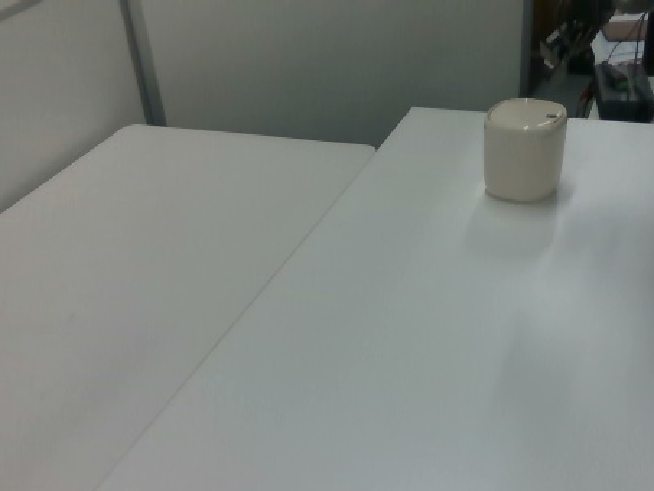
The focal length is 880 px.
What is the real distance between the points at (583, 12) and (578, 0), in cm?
1.8
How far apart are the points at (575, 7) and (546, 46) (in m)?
0.065
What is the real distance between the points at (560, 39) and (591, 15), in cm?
6.5
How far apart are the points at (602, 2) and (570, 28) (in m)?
0.059
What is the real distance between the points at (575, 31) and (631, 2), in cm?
21.5
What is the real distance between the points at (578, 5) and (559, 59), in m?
0.104
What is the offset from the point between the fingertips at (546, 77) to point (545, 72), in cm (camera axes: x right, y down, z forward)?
-0.6, -0.1, -1.7
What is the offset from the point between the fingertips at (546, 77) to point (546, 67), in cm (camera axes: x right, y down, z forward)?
-0.6, -0.7, -2.7
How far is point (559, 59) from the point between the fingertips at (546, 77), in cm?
5.4
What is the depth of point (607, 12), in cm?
123.1
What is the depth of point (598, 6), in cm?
122.1
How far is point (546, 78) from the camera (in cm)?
136.3
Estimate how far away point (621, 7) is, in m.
1.088
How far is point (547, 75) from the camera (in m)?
1.358
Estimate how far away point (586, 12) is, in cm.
123.2
